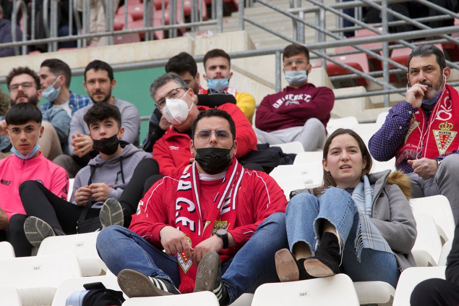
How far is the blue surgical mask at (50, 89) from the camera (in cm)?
1123.4
